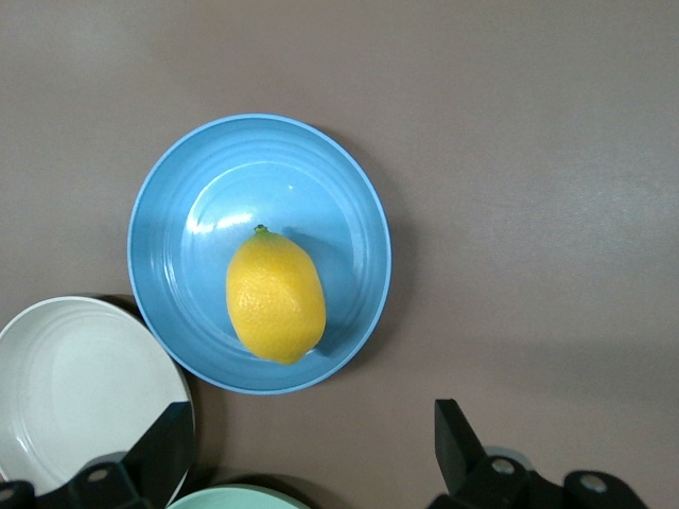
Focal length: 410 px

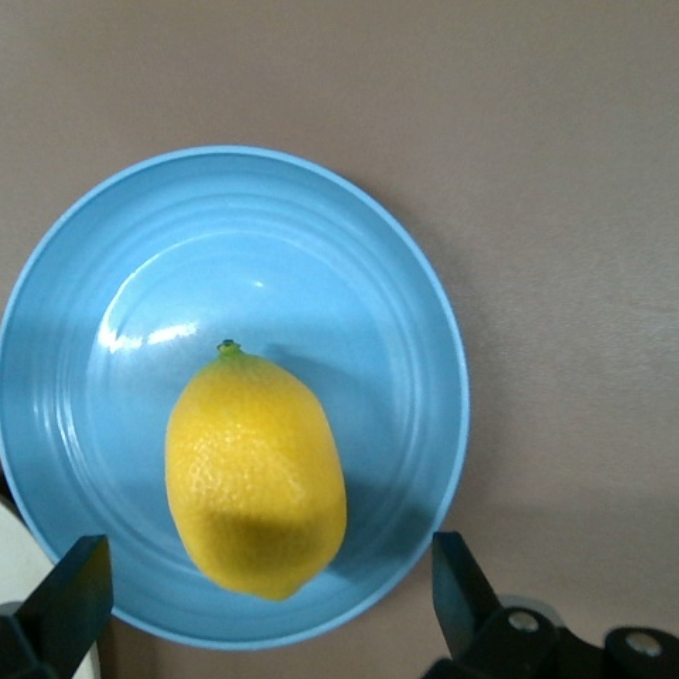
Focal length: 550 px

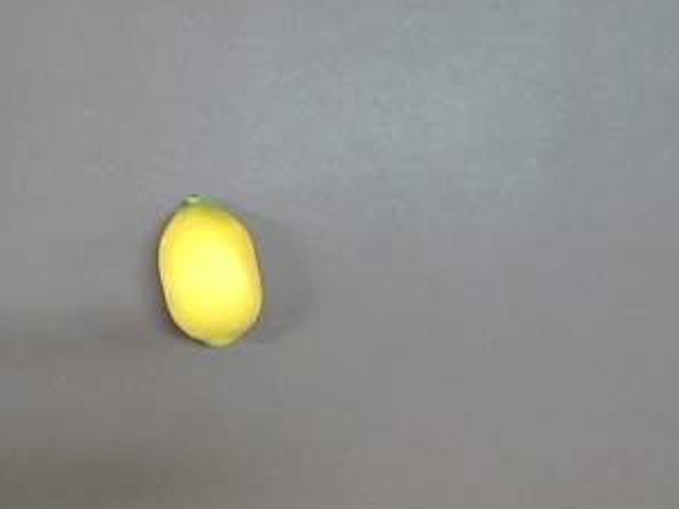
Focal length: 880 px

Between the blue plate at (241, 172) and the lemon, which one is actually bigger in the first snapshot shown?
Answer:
the blue plate
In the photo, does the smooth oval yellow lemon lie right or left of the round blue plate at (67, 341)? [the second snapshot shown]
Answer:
right
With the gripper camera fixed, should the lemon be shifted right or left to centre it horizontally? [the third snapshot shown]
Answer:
right
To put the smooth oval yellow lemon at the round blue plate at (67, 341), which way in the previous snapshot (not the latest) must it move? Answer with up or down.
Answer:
up
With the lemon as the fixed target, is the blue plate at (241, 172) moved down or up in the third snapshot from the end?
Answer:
down
